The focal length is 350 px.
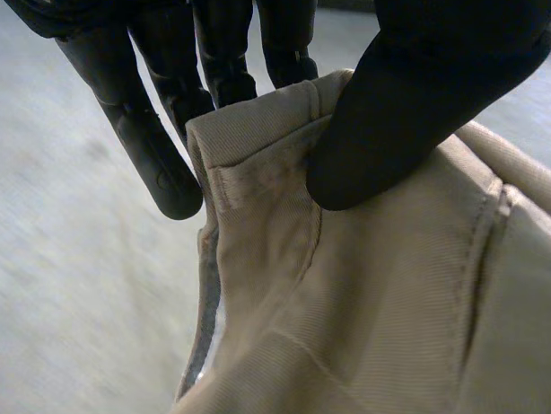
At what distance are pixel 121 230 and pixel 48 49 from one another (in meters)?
0.52

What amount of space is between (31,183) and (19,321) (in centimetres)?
25.3

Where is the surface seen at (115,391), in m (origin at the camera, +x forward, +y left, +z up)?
(0.522, 0.242, -0.279)

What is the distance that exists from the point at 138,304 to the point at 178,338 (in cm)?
8.8

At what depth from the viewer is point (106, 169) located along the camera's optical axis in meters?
0.70

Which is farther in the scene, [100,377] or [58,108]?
[58,108]

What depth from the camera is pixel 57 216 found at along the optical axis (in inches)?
24.70

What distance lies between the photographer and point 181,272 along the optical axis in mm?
641

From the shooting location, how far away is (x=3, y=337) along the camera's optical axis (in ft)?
1.70

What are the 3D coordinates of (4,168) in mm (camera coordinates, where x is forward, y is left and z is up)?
(650, 507, 72)

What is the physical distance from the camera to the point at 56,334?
1.764 ft

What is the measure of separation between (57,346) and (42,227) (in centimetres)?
21.0

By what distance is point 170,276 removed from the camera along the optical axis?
633mm

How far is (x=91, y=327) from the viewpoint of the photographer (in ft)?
1.82

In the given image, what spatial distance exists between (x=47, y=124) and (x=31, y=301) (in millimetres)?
369

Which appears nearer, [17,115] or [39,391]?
[39,391]

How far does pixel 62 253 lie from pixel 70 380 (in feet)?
0.68

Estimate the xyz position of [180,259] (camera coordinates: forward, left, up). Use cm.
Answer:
(65.1, 17.6, -9.7)

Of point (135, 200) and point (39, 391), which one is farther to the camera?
point (135, 200)

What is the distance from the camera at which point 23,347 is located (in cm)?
51.9

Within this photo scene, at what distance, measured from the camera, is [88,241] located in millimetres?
620
